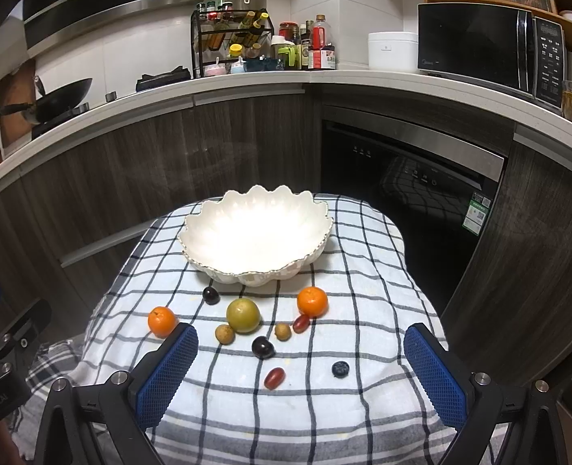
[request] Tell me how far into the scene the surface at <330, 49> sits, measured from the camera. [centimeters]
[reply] 72.3
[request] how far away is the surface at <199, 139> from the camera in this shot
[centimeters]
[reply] 66.8
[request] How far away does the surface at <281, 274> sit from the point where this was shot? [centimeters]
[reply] 36.5
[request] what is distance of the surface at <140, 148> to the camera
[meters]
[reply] 0.591
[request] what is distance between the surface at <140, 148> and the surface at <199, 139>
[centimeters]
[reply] 17.6
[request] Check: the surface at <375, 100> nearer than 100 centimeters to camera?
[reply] Yes
